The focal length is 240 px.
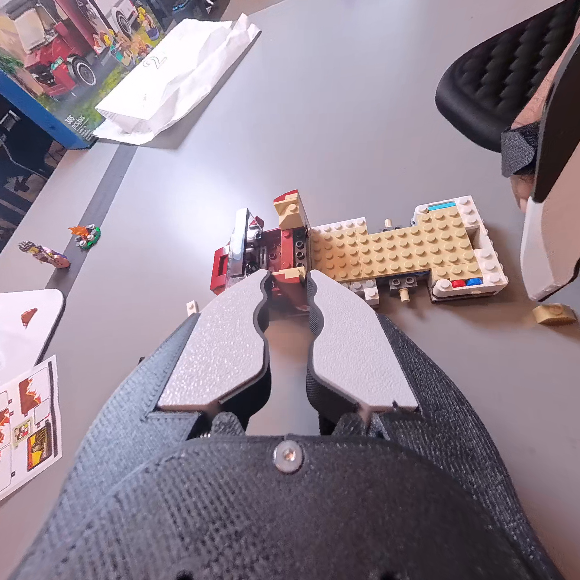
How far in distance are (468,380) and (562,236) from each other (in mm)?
82

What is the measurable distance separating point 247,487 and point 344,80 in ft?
1.210

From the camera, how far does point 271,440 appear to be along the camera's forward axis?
5.2cm

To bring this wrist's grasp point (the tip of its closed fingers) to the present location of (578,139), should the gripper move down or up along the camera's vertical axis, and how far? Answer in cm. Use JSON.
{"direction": "up", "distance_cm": 4.4}

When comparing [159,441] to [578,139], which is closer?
[159,441]

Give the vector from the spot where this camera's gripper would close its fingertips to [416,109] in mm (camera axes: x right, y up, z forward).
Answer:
(119, 160, 84)

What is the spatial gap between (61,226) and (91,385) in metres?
0.258

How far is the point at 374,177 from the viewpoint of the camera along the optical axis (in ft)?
0.695

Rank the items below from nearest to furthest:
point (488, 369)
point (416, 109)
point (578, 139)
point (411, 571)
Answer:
point (411, 571)
point (578, 139)
point (488, 369)
point (416, 109)

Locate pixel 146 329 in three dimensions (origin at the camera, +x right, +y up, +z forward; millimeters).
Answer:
(-130, -36, 221)

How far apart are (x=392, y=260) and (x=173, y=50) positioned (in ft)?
1.632

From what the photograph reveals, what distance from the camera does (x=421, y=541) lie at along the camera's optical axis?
4.0cm

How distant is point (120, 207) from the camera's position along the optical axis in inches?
12.39

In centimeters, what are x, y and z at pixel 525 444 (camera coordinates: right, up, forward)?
(11.6, -7.6, 12.0)

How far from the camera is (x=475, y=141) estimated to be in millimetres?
194

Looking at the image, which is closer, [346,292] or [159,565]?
[159,565]

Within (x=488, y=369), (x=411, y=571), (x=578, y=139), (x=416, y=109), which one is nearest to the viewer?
(x=411, y=571)

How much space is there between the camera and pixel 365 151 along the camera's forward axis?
0.745ft

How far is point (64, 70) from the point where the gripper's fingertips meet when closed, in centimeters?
51.0

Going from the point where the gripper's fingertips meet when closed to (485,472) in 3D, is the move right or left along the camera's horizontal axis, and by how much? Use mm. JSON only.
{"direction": "right", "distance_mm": 42}

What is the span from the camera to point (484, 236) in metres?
0.147

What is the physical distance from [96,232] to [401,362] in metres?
0.366

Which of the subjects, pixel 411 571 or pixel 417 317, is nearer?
pixel 411 571

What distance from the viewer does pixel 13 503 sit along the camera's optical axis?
191 mm

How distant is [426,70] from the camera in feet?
0.801

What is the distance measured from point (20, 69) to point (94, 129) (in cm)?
9.2

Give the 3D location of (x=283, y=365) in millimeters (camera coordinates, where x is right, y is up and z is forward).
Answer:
(-5, -53, 171)
